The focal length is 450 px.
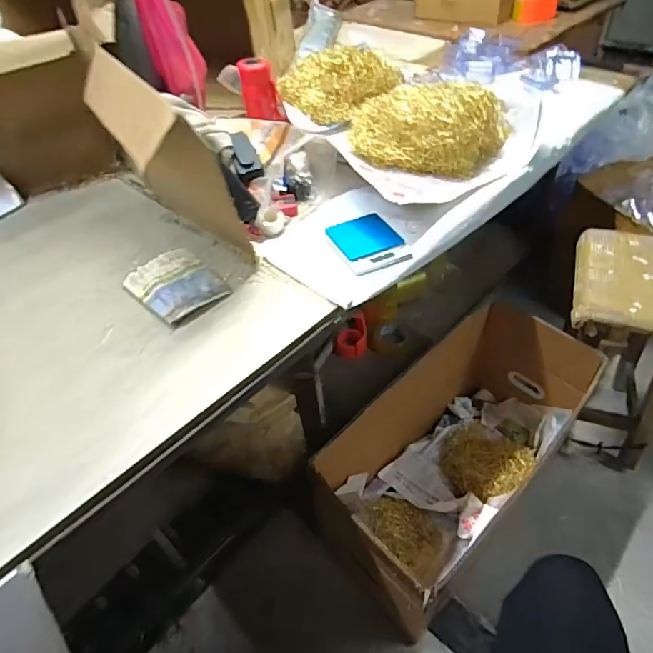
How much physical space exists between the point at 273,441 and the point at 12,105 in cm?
80.6

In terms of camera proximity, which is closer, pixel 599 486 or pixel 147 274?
pixel 147 274

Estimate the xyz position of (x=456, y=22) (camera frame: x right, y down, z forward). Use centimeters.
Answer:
(49.7, -115.4, 163.4)

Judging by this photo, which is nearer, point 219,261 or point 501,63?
point 219,261

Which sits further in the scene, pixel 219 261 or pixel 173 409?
pixel 219 261

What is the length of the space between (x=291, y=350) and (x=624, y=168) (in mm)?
1368

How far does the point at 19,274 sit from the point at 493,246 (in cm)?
116.6

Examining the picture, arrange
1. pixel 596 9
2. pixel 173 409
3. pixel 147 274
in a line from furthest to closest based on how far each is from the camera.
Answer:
1. pixel 596 9
2. pixel 147 274
3. pixel 173 409

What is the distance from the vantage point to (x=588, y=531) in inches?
41.58

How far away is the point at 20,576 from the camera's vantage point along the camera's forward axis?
456 millimetres

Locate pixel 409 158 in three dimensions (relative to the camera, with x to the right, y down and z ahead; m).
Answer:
(0.165, -0.332, 0.869)

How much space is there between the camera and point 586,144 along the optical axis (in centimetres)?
145.4

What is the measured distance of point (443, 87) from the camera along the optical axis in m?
0.863

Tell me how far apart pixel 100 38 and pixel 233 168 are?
30.3 centimetres

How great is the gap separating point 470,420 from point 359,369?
1.078ft

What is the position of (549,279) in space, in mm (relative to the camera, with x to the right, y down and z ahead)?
(782, -165, 1522)

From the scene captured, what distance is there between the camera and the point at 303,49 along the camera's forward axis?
1.362 meters

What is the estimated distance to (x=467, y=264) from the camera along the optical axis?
133.4cm

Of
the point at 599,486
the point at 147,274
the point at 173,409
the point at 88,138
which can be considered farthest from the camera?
the point at 599,486

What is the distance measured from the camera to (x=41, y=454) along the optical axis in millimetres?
527

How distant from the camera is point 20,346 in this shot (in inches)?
25.22

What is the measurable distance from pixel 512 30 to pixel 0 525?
6.002 ft

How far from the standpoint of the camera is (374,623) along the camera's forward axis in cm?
98.7
